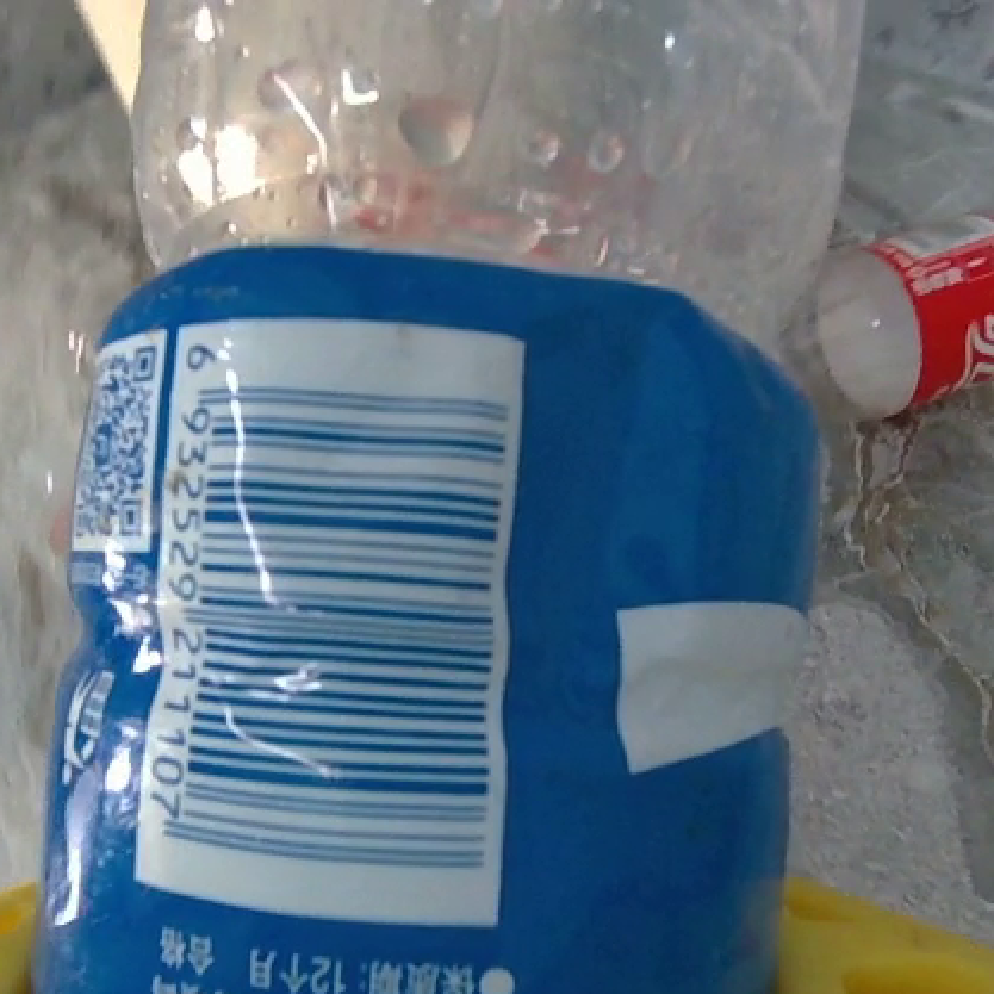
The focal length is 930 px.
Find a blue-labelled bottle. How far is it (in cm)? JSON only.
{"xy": [439, 570], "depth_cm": 5.8}
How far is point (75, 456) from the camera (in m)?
0.42
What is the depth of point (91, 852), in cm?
6.2
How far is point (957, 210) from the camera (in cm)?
42.3
